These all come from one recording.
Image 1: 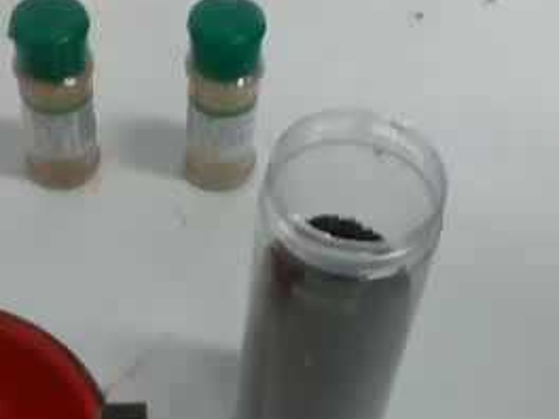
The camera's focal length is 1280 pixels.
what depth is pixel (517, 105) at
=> Roughly 0.706 m
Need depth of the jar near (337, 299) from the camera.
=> Roughly 0.435 m
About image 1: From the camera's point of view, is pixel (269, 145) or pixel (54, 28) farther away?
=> Pixel (269, 145)
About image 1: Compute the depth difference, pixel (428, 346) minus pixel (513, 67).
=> Roughly -0.120 m
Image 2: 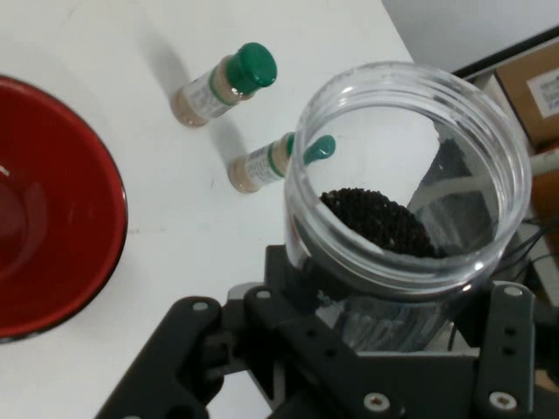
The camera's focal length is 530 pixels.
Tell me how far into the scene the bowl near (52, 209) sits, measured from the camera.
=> Roughly 0.355 m
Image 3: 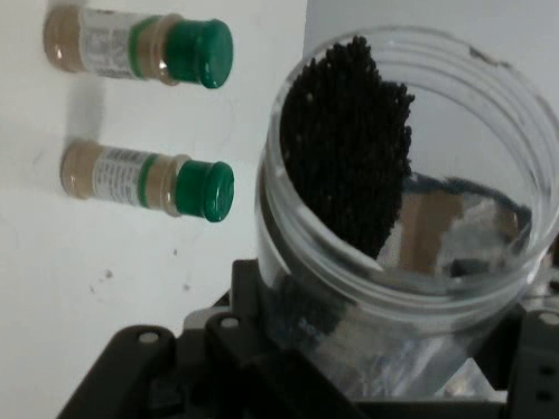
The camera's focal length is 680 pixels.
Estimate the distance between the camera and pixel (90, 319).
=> Roughly 0.463 m
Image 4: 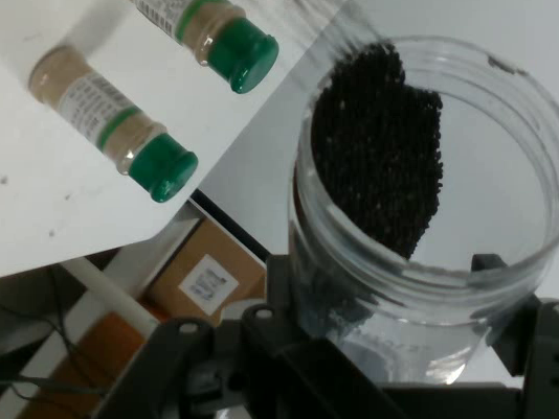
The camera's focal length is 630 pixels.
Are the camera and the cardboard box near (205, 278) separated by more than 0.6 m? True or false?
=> True
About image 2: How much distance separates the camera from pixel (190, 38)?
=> Roughly 0.501 m
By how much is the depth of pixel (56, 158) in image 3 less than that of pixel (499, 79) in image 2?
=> 0.826 m
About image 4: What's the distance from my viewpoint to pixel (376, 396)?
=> Roughly 0.103 m
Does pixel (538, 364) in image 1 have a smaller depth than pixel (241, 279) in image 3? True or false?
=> False
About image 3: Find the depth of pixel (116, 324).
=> Roughly 0.495 m
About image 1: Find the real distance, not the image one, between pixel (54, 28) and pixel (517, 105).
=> Roughly 0.265 m
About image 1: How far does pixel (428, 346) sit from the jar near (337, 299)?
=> Roughly 0.179 m
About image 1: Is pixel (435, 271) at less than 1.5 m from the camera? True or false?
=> True
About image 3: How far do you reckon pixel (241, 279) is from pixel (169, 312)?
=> Roughly 0.416 m
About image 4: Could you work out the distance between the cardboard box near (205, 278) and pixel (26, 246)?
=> Roughly 0.802 m
